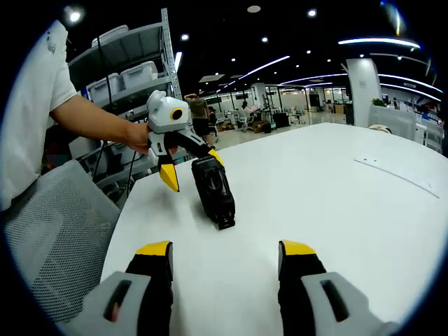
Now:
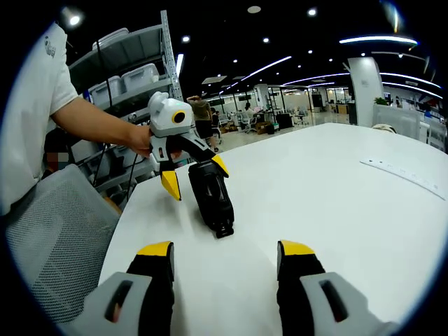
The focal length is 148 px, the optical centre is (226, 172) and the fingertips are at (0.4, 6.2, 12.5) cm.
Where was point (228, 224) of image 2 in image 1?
[230, 216]
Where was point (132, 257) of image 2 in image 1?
[131, 256]
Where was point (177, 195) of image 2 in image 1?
[176, 189]
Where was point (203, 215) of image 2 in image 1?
[205, 207]
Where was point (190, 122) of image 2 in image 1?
[187, 120]
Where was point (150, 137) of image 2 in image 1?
[149, 133]
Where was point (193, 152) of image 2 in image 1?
[190, 148]
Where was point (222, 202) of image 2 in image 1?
[223, 195]
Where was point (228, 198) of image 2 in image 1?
[229, 191]
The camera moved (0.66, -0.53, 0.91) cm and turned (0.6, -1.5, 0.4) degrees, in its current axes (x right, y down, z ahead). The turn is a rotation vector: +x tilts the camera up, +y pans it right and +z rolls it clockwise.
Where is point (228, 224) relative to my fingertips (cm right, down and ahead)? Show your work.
Same point in image 1: (230, 216)
Lens distortion: small
Corrected for the turn = (230, 216) rotated by (-0.6, 1.5, -0.4) degrees = (234, 218)
Parallax in x = 234 - 228 = 6 px, too small to triangulate
Estimated depth ≈ 18.9 cm
Right of the camera ≈ 0.3 cm
Down from the camera ≈ 6.9 cm
Offset = (right, down, depth) - fingertips = (0.3, 6.9, 18.9) - (0.4, 6.2, 12.5) = (-0.1, 0.7, 6.4) cm
Between the fingers? no
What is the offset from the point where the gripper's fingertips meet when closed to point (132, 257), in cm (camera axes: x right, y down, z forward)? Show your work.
Same point in image 1: (131, 256)
Lens distortion: too large to triangulate
Estimated depth ≈ 16.6 cm
Right of the camera ≈ -14.3 cm
Down from the camera ≈ 12.9 cm
Offset = (right, down, depth) - fingertips = (-14.3, 12.9, 16.6) - (0.4, 6.2, 12.5) = (-14.7, 6.7, 4.1) cm
Between the fingers? no
